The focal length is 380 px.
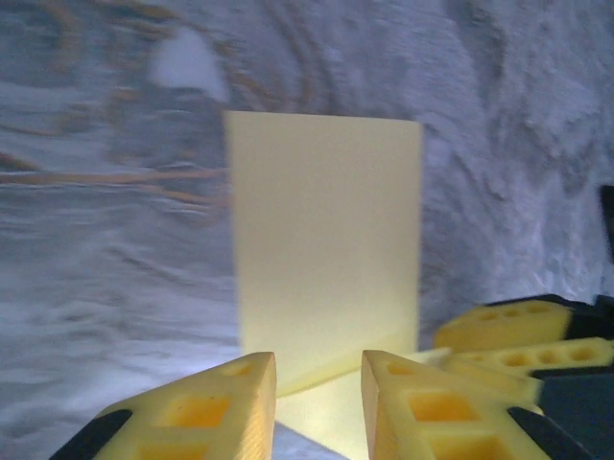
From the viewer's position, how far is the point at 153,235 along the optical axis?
0.336 ft

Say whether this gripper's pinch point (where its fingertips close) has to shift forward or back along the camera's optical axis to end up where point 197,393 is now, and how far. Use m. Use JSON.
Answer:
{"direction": "back", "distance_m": 0.023}

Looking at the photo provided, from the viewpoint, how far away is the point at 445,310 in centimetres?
21.9

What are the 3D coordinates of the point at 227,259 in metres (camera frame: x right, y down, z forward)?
(-0.026, 0.009, 0.119)

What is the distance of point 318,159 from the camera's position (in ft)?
0.46

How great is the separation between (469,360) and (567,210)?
0.927 feet

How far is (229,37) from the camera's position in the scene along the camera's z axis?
0.11 metres

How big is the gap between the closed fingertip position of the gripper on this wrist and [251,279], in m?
0.04

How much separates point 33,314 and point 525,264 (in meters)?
0.32

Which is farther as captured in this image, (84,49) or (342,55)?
(342,55)

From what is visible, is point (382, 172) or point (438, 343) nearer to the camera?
point (382, 172)

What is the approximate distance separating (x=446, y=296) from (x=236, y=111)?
16.3 cm

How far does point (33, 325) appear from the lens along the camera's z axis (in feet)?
0.28

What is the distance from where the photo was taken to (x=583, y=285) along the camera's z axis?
440 millimetres

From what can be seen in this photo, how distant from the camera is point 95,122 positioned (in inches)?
3.54

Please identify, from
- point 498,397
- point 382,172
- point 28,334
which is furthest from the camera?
point 382,172

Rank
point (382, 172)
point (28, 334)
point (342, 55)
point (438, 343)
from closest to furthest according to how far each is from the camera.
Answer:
point (28, 334)
point (342, 55)
point (382, 172)
point (438, 343)

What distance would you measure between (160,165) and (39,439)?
0.242 feet

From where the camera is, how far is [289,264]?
0.14m

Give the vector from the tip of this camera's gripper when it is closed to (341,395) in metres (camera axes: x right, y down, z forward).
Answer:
(0.012, 0.038, 0.072)

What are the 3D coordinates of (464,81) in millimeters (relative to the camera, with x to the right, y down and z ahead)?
(83, -81, 203)

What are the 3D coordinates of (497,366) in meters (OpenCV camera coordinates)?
(0.073, 0.053, 0.146)

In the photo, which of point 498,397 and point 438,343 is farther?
point 438,343

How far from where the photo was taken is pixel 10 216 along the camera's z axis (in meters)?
0.08

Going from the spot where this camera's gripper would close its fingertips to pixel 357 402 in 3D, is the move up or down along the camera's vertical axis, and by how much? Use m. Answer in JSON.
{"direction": "down", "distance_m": 0.045}

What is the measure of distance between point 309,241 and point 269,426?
0.07m
